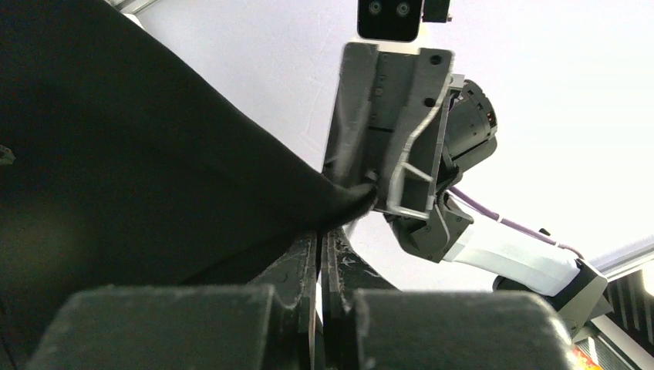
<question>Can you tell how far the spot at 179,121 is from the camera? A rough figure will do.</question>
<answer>Roughly 157 millimeters from the viewpoint.</answer>
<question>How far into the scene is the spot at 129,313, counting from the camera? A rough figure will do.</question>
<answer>About 32 millimeters.</answer>
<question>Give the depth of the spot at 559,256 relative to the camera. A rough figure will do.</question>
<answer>The camera is 375 millimeters from the spot at 559,256.</answer>
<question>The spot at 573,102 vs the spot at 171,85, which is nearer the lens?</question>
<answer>The nearer one is the spot at 171,85.</answer>
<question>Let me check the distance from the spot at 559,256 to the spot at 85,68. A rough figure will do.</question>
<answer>approx 459 millimeters</answer>
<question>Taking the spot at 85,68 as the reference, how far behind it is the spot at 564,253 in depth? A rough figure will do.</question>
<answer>Around 222 millimeters, I think.</answer>
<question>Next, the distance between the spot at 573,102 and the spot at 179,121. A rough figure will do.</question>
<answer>Approximately 783 millimeters.</answer>
